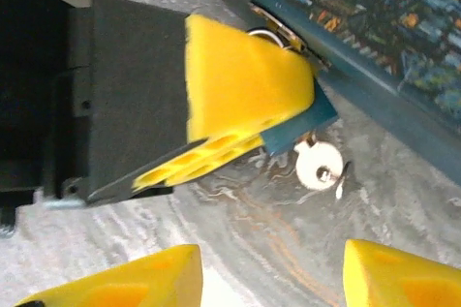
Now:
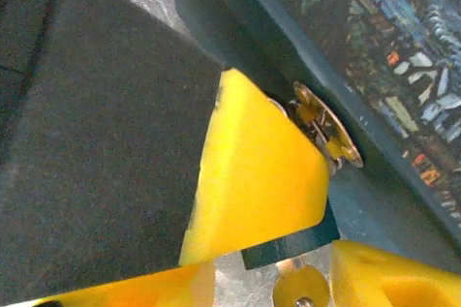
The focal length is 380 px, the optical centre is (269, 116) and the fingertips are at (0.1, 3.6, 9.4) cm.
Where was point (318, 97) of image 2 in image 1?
[261, 7]
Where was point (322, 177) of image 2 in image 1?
[303, 70]
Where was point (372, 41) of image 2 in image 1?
out of view
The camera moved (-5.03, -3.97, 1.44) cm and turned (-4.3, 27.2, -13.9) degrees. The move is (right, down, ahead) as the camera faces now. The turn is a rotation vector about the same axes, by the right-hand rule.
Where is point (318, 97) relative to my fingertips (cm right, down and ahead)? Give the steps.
Same point in image 1: (261, 7)
Lens distortion: small
Corrected for the turn = (261, 7) rotated by (4.3, -27.2, 13.9) degrees = (99, -62)
Parallax in x = 99 - 318 = -219 px
Pixels from centre = 99 - 269 = -170 px
Depth = (focal length · move right - pixels from centre · move ahead) / parallax = (380 · (-5.03) - (-170) · 1.44) / (-219) = (-1911.4 - (-244.8)) / (-219) = -1666.6 / (-219) = 7.6 cm
Right of the camera = (x - centre x) · depth / focal length = (318 - 269) · 7.6 / 380 = 1.0 cm
Down from the camera = (y - centre y) · depth / focal length = (97 - 116) · 7.6 / 380 = -0.4 cm
Offset = (right, down, depth) - fingertips = (1.0, -0.4, 7.6) - (0.1, 3.6, 9.4) = (0.9, -4.0, -1.8) cm
Would closing now pinch that exact spot? no
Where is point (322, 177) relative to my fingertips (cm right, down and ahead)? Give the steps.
Same point in image 1: (303, 70)
Lens distortion: small
Corrected for the turn = (303, 70) rotated by (4.3, -27.2, 13.9) degrees = (131, 23)
Parallax in x = 131 - 322 = -191 px
Pixels from centre = 131 - 269 = -138 px
Depth = (focal length · move right - pixels from centre · move ahead) / parallax = (380 · (-5.03) - (-138) · 1.44) / (-191) = (-1911.4 - (-198.72)) / (-191) = -1712.68 / (-191) = 9.0 cm
Right of the camera = (x - centre x) · depth / focal length = (322 - 269) · 9.0 / 380 = 1.3 cm
Down from the camera = (y - centre y) · depth / focal length = (177 - 116) · 9.0 / 380 = 1.4 cm
Offset = (right, down, depth) - fingertips = (1.3, 1.4, 9.0) - (0.1, 3.6, 9.4) = (1.2, -2.2, -0.4) cm
Would closing now pinch that exact spot? no
